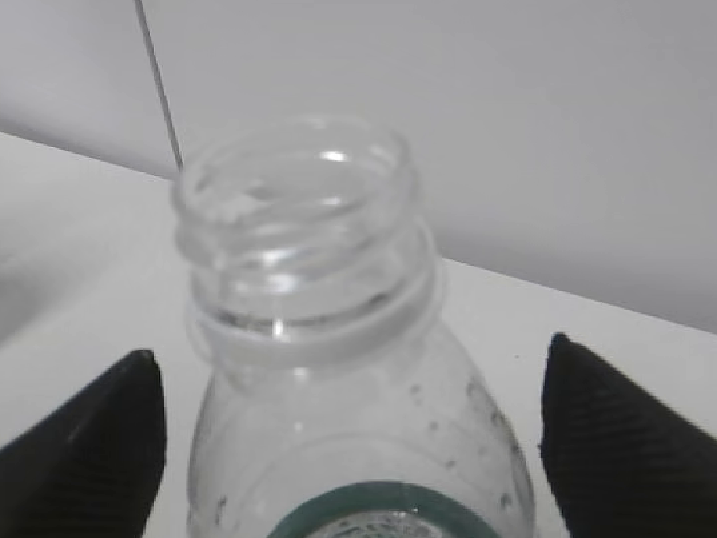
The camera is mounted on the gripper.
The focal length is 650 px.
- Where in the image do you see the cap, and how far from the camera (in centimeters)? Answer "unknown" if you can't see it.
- unknown
- Point to a bottle. Answer "unknown" if you can't see it.
- x=303, y=240
